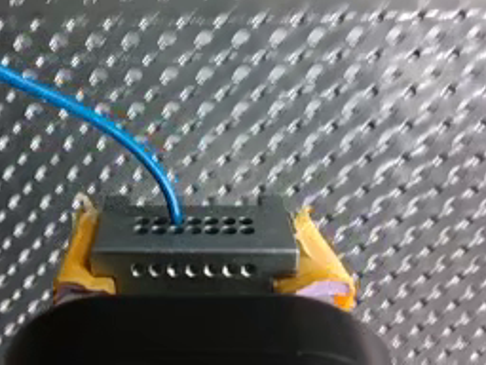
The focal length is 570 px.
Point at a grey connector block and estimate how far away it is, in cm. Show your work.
Pixel: (196, 263)
Endpoints: (92, 245), (295, 245)
Size in the image = 295 - 92 = 203 px
Actual size ≈ 4.3 cm
Distance from the camera = focal length × actual size / size in the image = 570 × 4.3 / 203 = 12.1 cm
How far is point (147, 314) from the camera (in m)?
0.088
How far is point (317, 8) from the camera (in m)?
0.295
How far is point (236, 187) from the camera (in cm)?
33.9
